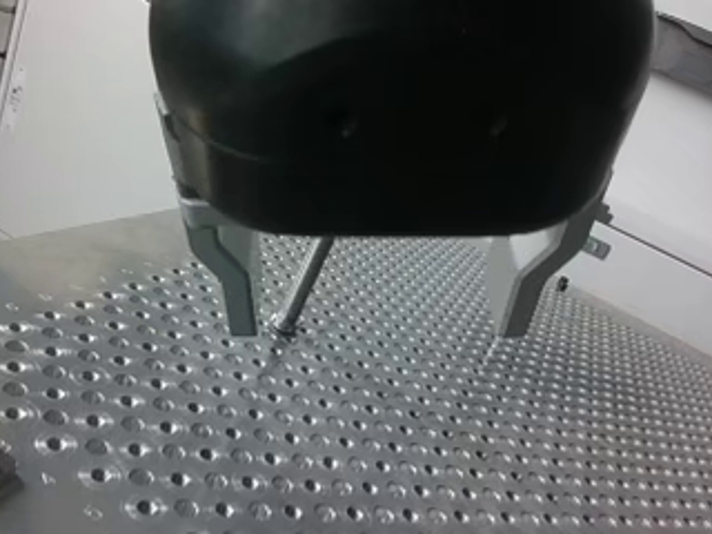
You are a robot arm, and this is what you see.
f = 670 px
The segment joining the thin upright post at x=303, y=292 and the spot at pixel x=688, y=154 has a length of 47.8 inches.
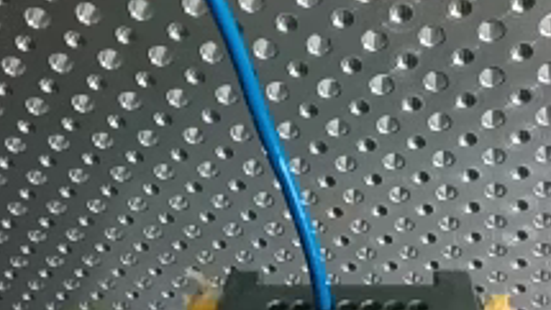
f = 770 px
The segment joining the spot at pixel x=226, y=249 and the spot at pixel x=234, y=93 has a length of 3.8 inches.
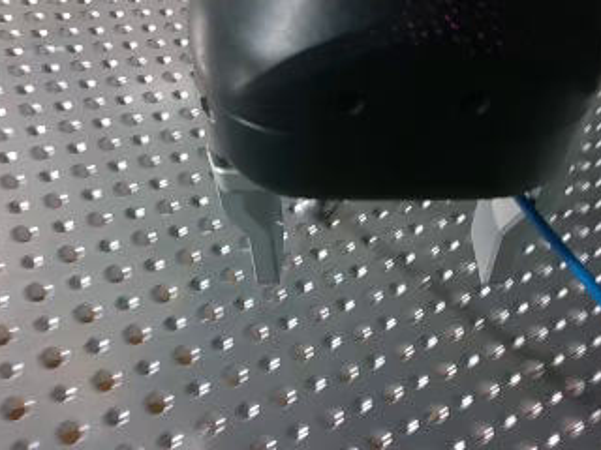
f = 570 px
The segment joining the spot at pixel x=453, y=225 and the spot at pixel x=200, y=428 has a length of 6.4 inches.
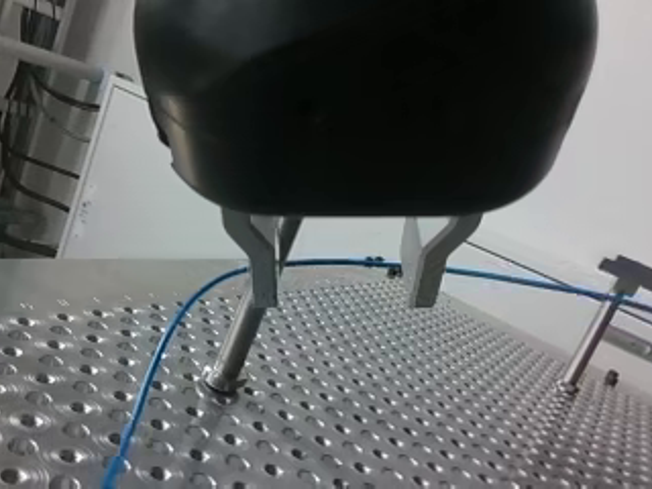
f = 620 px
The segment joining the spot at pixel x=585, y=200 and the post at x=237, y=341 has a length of 46.8 inches.
